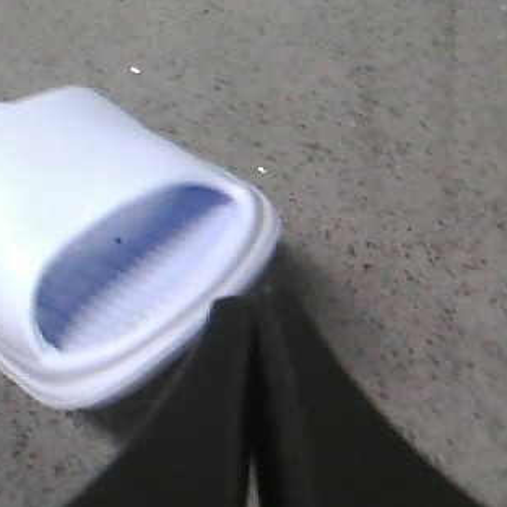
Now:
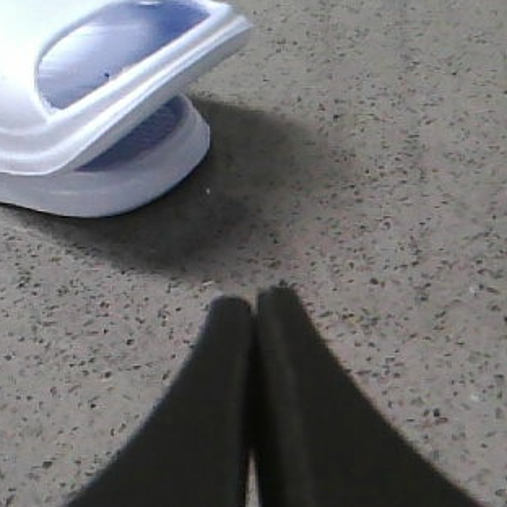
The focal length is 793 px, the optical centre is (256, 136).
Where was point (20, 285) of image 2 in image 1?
[15, 451]
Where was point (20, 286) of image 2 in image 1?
[15, 454]
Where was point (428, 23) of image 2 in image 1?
[477, 146]
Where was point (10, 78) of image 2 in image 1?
[5, 295]
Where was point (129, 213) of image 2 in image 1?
hidden
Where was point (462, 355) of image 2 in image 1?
out of view
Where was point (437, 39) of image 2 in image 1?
[487, 173]
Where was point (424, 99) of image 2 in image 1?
[466, 260]
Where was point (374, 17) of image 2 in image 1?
[419, 126]
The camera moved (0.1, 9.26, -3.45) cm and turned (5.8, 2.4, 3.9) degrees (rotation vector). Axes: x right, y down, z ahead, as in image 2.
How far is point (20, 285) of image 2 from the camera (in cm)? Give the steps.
Match in image 1: (15, 451)
Lens distortion: small
With the camera's turn undone = (15, 451) rotated by (-5.8, -2.4, -3.9) degrees = (-8, 572)
Disparity in y = 572 − 285 = 287 px
Pixels from centre = 572 − 136 = 436 px
Depth = (focal length × move down − pixels from centre × move ahead) ÷ disparity = (793 × 9.26 − 436 × (-3.45)) ÷ 287 = (7343.18 − (-1504.2)) ÷ 287 = 8847.38 ÷ 287 = 30.8 cm
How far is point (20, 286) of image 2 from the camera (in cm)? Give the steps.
Match in image 1: (15, 454)
Lens distortion: small
With the camera's turn undone = (15, 454) rotated by (-5.8, -2.4, -3.9) degrees = (-8, 575)
Disparity in y = 575 − 286 = 289 px
Pixels from centre = 575 − 136 = 439 px
Depth = (focal length × move down − pixels from centre × move ahead) ÷ disparity = (793 × 9.26 − 439 × (-3.45)) ÷ 289 = (7343.18 − (-1514.55)) ÷ 289 = 8857.73 ÷ 289 = 30.6 cm
